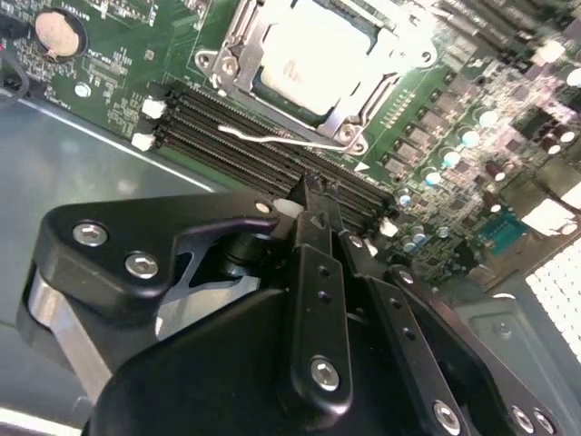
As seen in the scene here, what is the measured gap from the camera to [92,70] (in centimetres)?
18.5

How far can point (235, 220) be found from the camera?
0.322 ft

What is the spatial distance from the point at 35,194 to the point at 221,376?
7.09 inches

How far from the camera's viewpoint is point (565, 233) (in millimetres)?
193

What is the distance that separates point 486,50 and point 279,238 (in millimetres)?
142

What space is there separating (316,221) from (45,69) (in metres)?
0.17

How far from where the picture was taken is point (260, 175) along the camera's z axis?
0.705 feet

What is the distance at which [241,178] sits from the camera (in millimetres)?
216

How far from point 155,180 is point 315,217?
11.4 cm

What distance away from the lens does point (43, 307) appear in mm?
72

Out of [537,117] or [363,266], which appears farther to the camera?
[537,117]

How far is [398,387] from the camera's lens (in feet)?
0.23

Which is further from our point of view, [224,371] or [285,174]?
[285,174]

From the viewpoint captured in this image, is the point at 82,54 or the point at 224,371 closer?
the point at 224,371

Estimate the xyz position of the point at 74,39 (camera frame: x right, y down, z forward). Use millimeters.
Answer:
(-103, -85, 171)

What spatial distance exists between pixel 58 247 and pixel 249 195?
57 millimetres

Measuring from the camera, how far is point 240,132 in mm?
199

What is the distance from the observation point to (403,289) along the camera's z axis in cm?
10.9

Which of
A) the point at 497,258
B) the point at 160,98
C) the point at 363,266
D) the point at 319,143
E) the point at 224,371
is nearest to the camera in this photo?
the point at 224,371

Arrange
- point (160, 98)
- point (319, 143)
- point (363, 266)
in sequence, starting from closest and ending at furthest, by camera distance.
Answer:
point (363, 266) → point (160, 98) → point (319, 143)

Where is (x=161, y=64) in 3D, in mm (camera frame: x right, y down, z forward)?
(-65, -77, 181)

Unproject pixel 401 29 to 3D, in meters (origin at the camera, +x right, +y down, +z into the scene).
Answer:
(0.052, -0.087, 0.165)

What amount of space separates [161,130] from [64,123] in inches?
2.15
